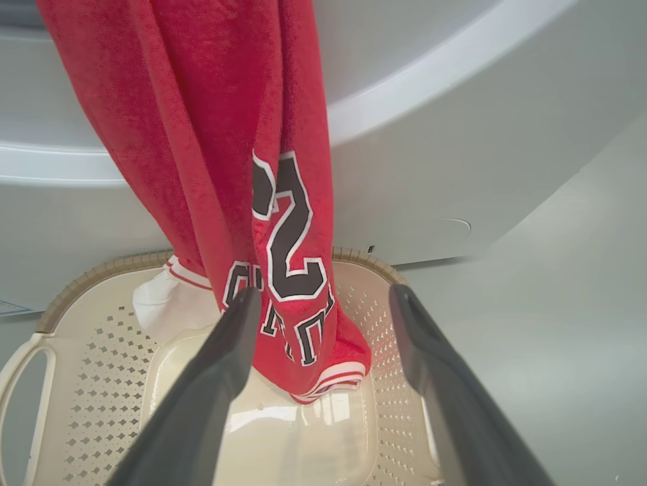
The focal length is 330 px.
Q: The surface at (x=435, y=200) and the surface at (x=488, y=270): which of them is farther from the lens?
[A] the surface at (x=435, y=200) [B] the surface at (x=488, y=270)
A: B
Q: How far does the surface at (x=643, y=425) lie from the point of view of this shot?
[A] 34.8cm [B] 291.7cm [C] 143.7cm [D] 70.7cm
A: A
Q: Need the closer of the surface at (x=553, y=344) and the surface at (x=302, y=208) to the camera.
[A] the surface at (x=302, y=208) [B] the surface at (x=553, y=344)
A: A
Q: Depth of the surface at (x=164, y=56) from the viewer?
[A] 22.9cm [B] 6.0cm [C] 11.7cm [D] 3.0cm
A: C
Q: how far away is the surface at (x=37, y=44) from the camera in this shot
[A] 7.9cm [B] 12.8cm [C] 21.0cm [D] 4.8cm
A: B
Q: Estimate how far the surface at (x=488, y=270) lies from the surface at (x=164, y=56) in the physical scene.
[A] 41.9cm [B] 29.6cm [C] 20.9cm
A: A
